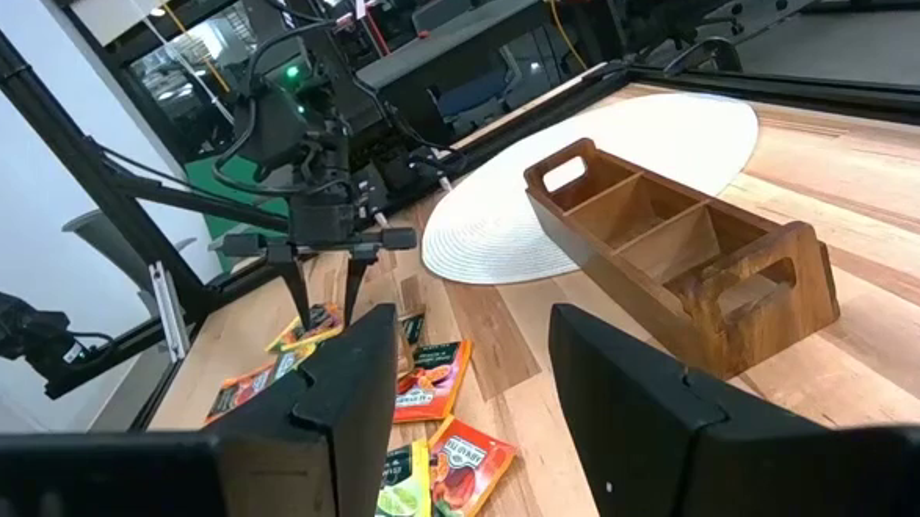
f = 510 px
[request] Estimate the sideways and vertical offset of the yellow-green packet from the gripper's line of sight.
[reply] 0.03 m left / 0.19 m down
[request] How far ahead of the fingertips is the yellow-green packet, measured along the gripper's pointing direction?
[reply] about 0.16 m
